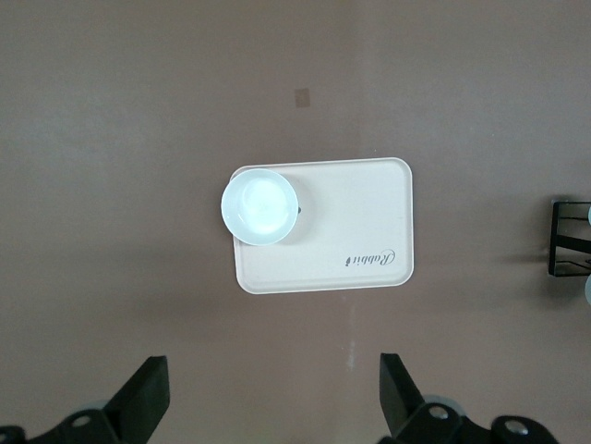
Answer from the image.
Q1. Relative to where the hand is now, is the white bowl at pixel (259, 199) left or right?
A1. left

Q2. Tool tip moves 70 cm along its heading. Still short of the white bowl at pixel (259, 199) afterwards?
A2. no

